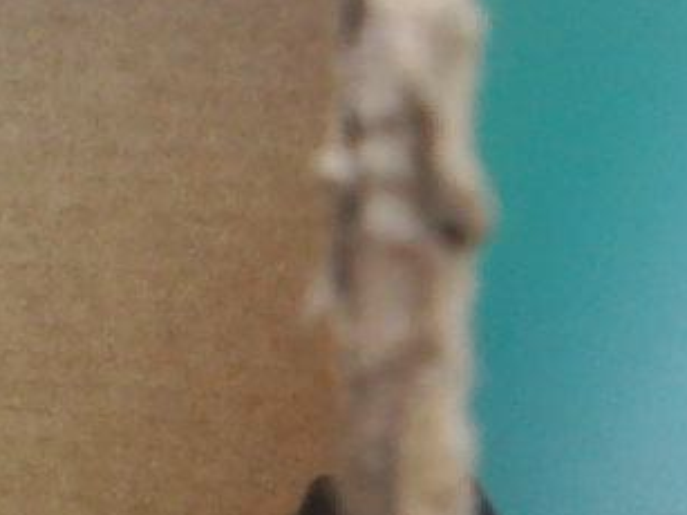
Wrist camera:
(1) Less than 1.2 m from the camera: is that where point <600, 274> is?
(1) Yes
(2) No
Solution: 1
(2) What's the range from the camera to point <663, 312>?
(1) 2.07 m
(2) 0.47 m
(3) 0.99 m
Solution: 2
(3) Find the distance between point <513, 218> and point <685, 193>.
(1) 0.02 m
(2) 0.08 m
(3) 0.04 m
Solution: 2
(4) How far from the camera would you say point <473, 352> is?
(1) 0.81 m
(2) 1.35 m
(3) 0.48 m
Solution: 3
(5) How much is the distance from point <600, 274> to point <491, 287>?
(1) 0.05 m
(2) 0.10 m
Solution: 1
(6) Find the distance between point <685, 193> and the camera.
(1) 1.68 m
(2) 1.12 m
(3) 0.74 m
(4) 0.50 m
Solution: 4
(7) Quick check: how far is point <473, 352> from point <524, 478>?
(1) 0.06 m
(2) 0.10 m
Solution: 1
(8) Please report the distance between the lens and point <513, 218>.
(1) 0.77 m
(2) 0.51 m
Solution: 2
